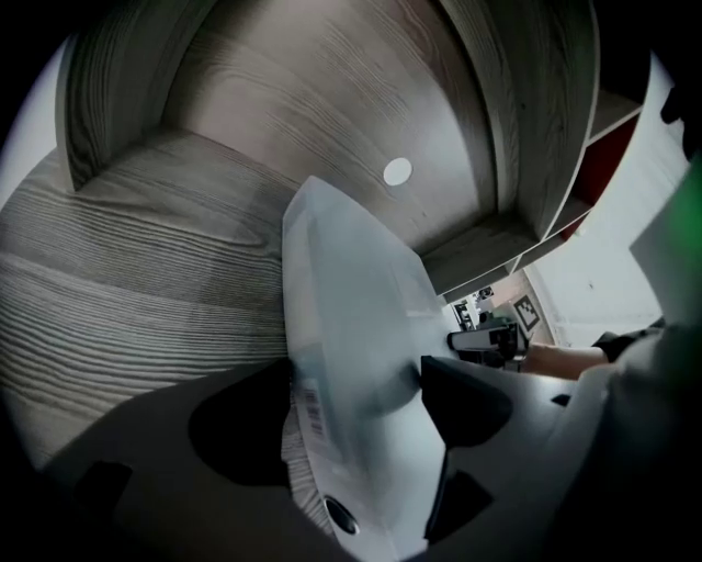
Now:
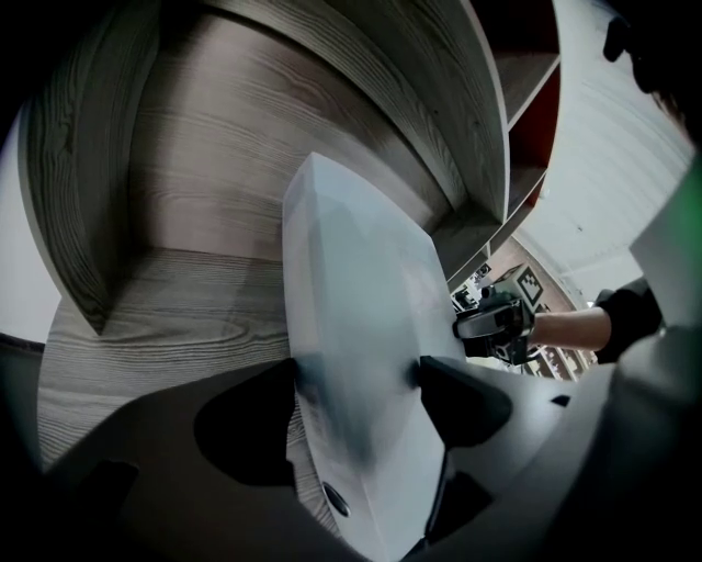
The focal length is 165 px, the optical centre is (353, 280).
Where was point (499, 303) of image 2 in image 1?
moved
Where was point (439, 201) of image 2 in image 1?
[489, 197]
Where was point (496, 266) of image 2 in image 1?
[499, 293]
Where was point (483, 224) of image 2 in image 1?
[522, 235]
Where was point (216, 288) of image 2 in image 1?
[242, 187]
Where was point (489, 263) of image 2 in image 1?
[495, 288]
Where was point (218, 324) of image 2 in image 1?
[231, 222]
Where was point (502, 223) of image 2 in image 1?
[540, 241]
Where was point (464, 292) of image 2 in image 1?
[462, 307]
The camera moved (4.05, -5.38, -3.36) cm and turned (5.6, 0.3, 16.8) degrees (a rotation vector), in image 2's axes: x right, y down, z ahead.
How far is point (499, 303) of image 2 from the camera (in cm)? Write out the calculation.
Match in image 1: it moved, so can't triangulate
Estimated depth ≈ 21.4 cm
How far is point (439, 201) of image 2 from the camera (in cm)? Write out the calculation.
Match in image 1: (489, 197)
Lens distortion: too large to triangulate
Estimated depth ≈ 35.8 cm
